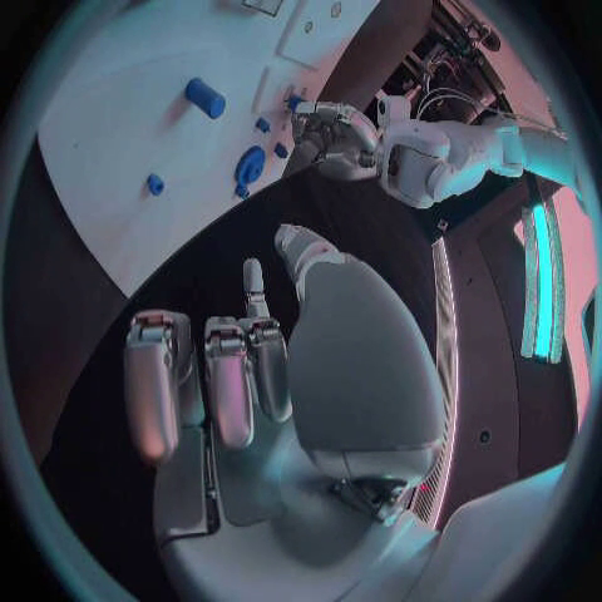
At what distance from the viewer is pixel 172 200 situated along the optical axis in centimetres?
15.9

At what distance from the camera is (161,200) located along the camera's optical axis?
143 mm

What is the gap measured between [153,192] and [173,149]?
4.1cm

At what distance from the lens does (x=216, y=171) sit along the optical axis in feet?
0.638

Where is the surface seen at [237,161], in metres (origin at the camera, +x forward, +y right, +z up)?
(0.218, -0.090, 0.169)

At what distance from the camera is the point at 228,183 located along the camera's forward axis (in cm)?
24.0

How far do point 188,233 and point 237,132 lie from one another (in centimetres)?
14.5

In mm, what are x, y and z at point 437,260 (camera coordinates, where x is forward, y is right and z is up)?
(1866, 1971, 440)

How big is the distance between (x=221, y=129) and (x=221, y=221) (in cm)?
16.5

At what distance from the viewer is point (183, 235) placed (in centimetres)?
22.4

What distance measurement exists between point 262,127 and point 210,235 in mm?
172

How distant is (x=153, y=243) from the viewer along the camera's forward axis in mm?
173

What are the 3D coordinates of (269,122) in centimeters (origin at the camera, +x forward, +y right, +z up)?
(20.2, -4.1, 21.5)

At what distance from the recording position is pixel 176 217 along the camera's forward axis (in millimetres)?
185

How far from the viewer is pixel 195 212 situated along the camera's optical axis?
0.215m

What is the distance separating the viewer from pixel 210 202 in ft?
0.760
